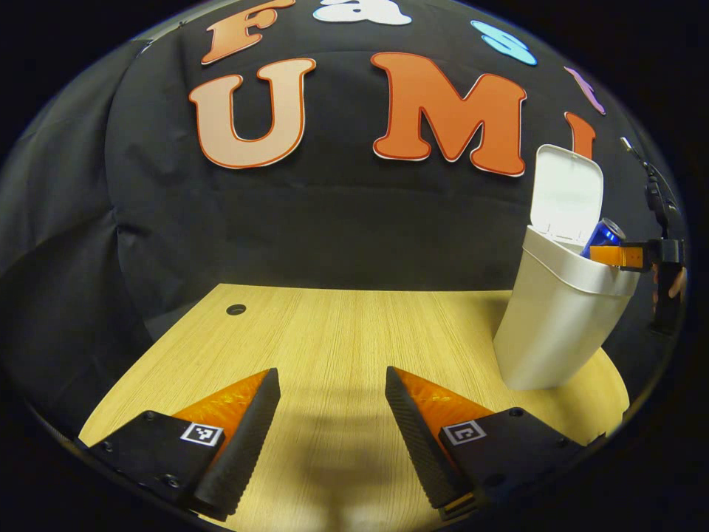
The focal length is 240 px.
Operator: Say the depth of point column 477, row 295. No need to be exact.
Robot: roughly 0.64 m
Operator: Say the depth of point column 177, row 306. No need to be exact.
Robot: roughly 0.56 m
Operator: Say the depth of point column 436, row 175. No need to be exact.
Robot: roughly 0.45 m
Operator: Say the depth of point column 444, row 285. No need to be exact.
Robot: roughly 0.63 m
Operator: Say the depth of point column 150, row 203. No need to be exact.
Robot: roughly 0.41 m
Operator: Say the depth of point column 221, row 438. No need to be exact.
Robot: roughly 0.06 m
